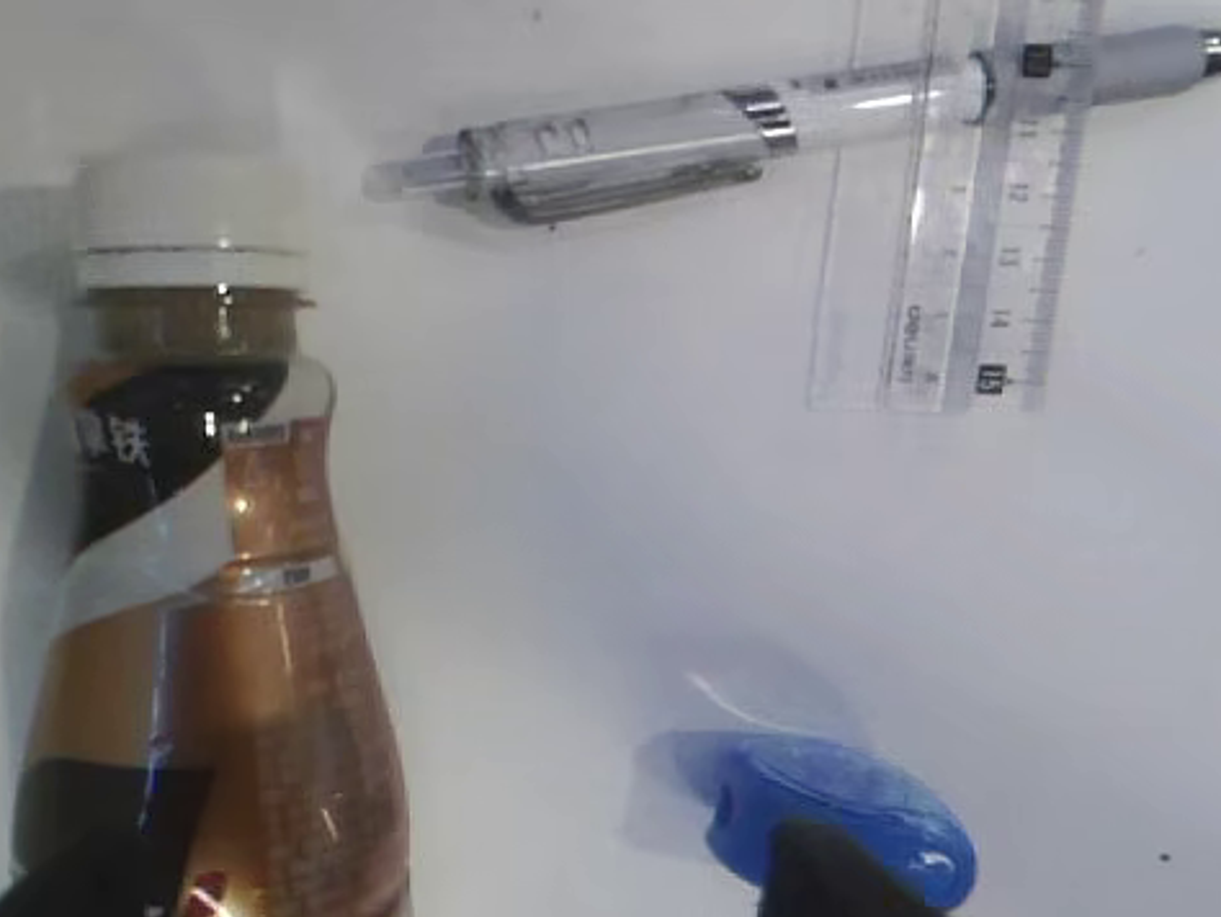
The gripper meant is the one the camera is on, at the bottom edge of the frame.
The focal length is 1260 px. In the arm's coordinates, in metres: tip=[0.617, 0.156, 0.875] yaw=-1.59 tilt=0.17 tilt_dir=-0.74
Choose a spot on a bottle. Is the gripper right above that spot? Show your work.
Bottle: at (238, 696)
Where the gripper would land: (384, 621)
Offset right in the image ≈ -0.023 m
Offset up in the image ≈ 0.005 m (as if seen from straight overhead; perspective puts the point's pixel below the landing spot)
Image right, in the arm's axes = (cos(yaw), sin(yaw)) = (cos(-1.59), sin(-1.59)) = (-0.019, -1.000)
Image up, in the arm's axes = (-sin(yaw), cos(yaw)) = (1.000, -0.019)
Move = offset right * image right + offset up * image up = -0.023 * (-0.019, -1.000) + 0.005 * (1.000, -0.019) = (0.005, 0.023) m
Target = tip + move = (0.617, 0.156) + (0.005, 0.023) = (0.622, 0.179) m
Length of the move = sqrt(0.005^2 + 0.023^2) = 0.024 m
Lined up (within 0.02 m)? 0.024 >= 0.02, so no
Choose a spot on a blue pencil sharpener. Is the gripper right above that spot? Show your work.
Blue pencil sharpener: at (843, 799)
Where the gripper would land: (384, 621)
Offset right in the image ≈ 0.071 m
Offset up in the image ≈ -0.024 m
Image right, in the arm's axes = (cos(yaw), sin(yaw)) = (cos(-1.59), sin(-1.59)) = (-0.019, -1.000)
Image up, in the arm's axes = (-sin(yaw), cos(yaw)) = (1.000, -0.019)
Move = offset right * image right + offset up * image up = 0.071 * (-0.019, -1.000) + (-0.024) * (1.000, -0.019) = (-0.025, -0.071) m
Target = tip + move = (0.617, 0.156) + (-0.025, -0.071) = (0.592, 0.085) m
Length of the move = sqrt((-0.025)^2 + (-0.071)^2) = 0.075 m
Lined up (within 0.02 m)? 0.075 >= 0.02, so no
